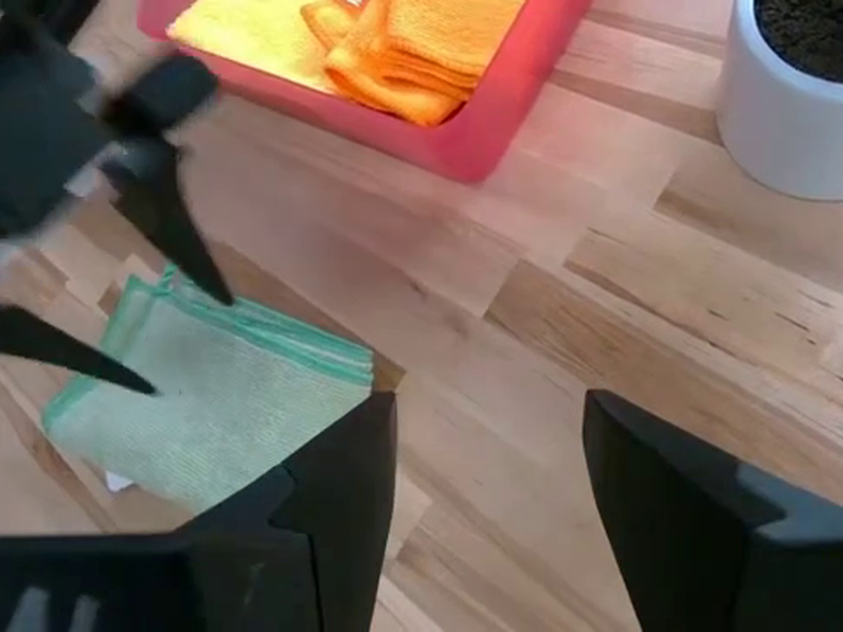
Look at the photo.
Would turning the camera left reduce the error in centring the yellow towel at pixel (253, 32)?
yes
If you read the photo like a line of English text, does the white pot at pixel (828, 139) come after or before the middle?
after
